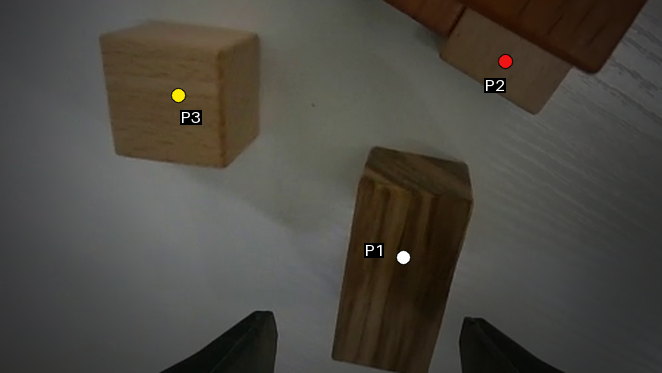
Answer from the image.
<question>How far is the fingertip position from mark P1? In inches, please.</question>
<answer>0.9in.</answer>
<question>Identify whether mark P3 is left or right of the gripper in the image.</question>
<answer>Left.</answer>
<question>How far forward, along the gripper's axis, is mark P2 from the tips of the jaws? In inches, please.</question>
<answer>1.5in.</answer>
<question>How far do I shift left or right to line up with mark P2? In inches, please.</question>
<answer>Right by 1.4in.</answer>
